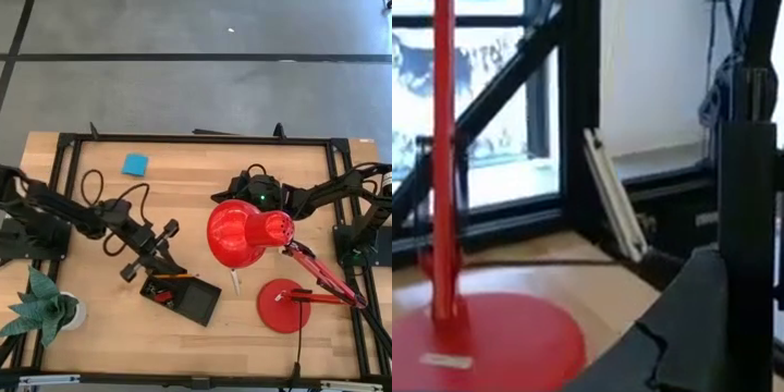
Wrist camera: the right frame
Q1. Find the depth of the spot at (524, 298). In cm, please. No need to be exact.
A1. 48 cm

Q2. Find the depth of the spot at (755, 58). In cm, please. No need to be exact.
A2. 69 cm

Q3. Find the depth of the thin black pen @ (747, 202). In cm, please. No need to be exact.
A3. 10 cm

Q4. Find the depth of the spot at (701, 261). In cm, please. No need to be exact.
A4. 9 cm

